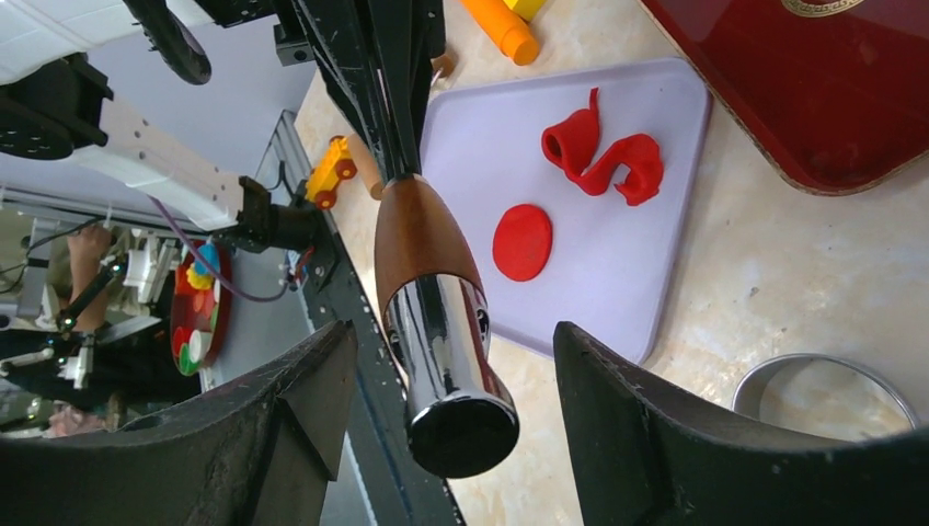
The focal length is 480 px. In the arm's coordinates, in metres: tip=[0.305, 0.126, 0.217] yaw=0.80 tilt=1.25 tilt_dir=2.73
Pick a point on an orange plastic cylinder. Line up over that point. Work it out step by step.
Orange plastic cylinder: at (497, 21)
Spot straight below the gripper: (698, 352)
Gap right in the picture ~ -0.129 m
Gap up in the picture ~ 0.294 m
Picture right, in the arm's axes = (cos(yaw), sin(yaw)) = (cos(0.80), sin(0.80)) = (0.697, 0.717)
Picture up, in the arm's axes = (-sin(yaw), cos(yaw)) = (-0.717, 0.697)
Move = gap right * picture right + gap up * picture up = -0.129 * (0.697, 0.717) + 0.294 * (-0.717, 0.697) = (-0.301, 0.112) m
Goal = tip + move = (0.305, 0.126) + (-0.301, 0.112) = (0.004, 0.238) m
Length of the move = sqrt((-0.301)**2 + 0.112**2) = 0.321 m
Lined up before moving (within 0.02 m)? 0.321 >= 0.02, so no
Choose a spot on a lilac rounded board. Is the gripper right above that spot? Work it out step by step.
Lilac rounded board: at (598, 287)
Spot straight below the gripper: (698, 352)
Gap right in the picture ~ -0.066 m
Gap up in the picture ~ 0.049 m
Picture right, in the arm's axes = (cos(yaw), sin(yaw)) = (cos(0.80), sin(0.80)) = (0.697, 0.717)
Picture up, in the arm's axes = (-sin(yaw), cos(yaw)) = (-0.717, 0.697)
Move = gap right * picture right + gap up * picture up = -0.066 * (0.697, 0.717) + 0.049 * (-0.717, 0.697) = (-0.081, -0.013) m
Goal = tip + move = (0.305, 0.126) + (-0.081, -0.013) = (0.224, 0.113) m
Length of the move = sqrt((-0.081)**2 + (-0.013)**2) = 0.082 m
Lined up (within 0.02 m)? 0.082 >= 0.02, so no
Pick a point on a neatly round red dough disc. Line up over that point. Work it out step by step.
Neatly round red dough disc: at (524, 229)
Spot straight below the gripper: (698, 352)
Gap right in the picture ~ -0.129 m
Gap up in the picture ~ 0.105 m
Picture right, in the arm's axes = (cos(yaw), sin(yaw)) = (cos(0.80), sin(0.80)) = (0.697, 0.717)
Picture up, in the arm's axes = (-sin(yaw), cos(yaw)) = (-0.717, 0.697)
Move = gap right * picture right + gap up * picture up = -0.129 * (0.697, 0.717) + 0.105 * (-0.717, 0.697) = (-0.165, -0.019) m
Goal = tip + move = (0.305, 0.126) + (-0.165, -0.019) = (0.140, 0.107) m
Length of the move = sqrt((-0.165)**2 + (-0.019)**2) = 0.166 m
Lined up before moving (within 0.02 m)? 0.166 >= 0.02, so no
